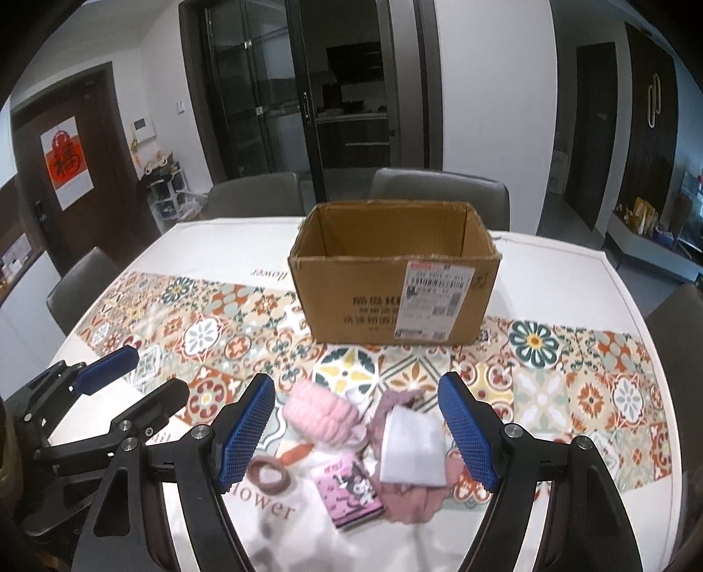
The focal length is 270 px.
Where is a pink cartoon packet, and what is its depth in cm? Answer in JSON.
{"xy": [347, 489], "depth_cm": 21.5}
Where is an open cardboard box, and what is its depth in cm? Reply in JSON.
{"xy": [396, 282], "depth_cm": 28.7}
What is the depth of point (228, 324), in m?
0.436
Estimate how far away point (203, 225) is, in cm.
79.0
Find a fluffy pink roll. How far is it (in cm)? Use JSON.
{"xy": [319, 412], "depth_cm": 25.2}
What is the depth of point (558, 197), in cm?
251.7
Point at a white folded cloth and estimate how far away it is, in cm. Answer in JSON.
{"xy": [411, 447], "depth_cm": 23.9}
